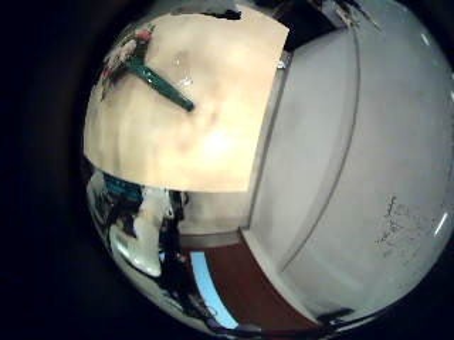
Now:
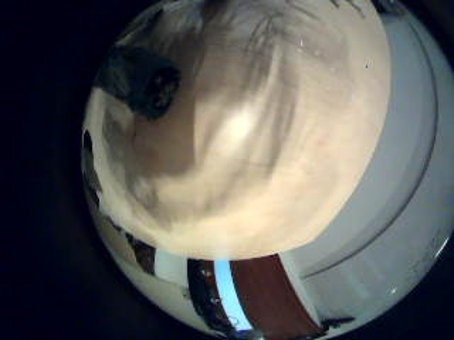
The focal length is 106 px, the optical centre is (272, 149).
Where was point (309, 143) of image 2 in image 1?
[218, 120]
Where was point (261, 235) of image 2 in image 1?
[207, 160]
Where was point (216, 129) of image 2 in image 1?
[198, 115]
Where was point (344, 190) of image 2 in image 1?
[245, 145]
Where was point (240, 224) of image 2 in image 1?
[199, 147]
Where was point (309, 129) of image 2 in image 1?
[218, 116]
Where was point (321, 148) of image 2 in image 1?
[222, 121]
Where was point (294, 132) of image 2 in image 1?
[213, 117]
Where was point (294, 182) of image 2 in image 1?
[216, 131]
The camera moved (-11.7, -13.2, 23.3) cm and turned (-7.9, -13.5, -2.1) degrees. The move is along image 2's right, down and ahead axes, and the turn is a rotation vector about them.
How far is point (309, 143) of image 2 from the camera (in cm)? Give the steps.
Same point in image 1: (218, 120)
Lens distortion: too large to triangulate
Estimated depth ≈ 7.7 cm
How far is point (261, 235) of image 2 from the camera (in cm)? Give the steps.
Same point in image 1: (207, 160)
Lens distortion: too large to triangulate
Estimated depth ≈ 11.5 cm
